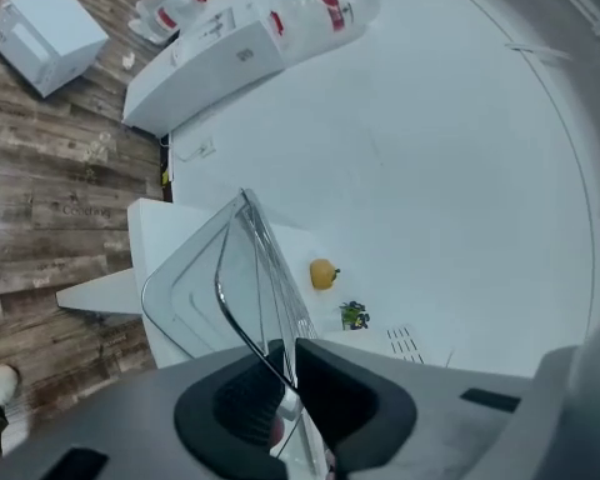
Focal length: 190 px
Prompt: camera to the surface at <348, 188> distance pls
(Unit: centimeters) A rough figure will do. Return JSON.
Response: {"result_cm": 67}

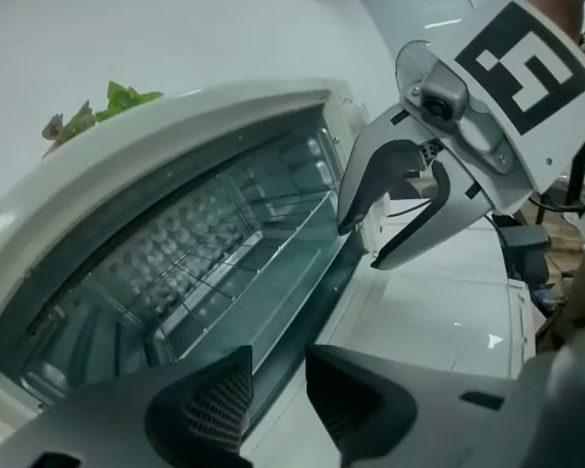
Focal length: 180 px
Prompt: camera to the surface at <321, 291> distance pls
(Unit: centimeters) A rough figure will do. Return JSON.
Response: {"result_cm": 26}

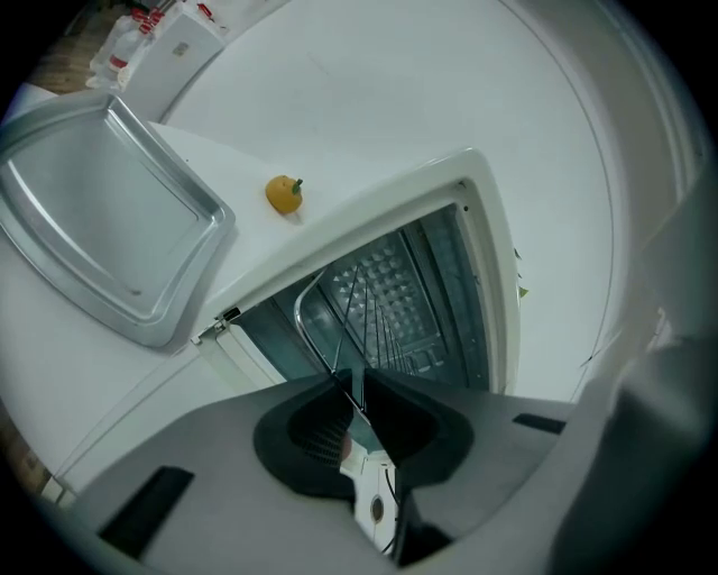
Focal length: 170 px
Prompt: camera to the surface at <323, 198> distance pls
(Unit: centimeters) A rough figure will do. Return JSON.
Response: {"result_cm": 45}

